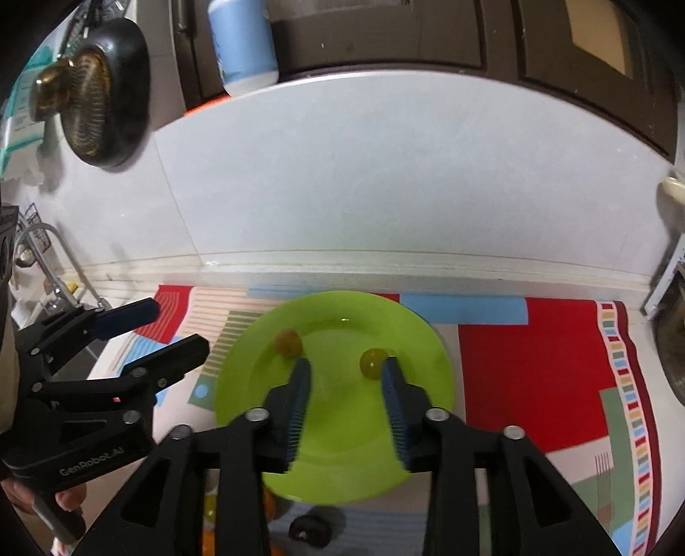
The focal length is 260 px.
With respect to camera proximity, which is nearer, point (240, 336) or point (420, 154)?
point (420, 154)

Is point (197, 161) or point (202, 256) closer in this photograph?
point (197, 161)

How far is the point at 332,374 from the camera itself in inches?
9.62

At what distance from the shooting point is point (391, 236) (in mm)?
271

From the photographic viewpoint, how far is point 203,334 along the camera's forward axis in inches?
11.90

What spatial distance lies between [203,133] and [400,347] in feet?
0.99

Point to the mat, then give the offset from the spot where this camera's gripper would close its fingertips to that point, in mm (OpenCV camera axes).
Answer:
(535, 368), offset (196, 41, 86)

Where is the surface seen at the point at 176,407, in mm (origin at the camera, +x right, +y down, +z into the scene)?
(-186, 125, 226)

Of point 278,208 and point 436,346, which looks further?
point 278,208

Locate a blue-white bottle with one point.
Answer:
(244,47)

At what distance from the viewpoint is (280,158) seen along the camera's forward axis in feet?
0.74

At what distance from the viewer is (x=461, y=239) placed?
257 millimetres

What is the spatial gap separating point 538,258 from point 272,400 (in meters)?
0.31

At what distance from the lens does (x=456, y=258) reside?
0.27 meters

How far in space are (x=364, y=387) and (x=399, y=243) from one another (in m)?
0.15

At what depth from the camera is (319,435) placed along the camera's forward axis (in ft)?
0.66

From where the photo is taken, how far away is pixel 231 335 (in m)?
0.30

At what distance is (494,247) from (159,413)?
0.42 metres

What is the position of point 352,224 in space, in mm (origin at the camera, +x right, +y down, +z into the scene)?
(7, -73, 269)
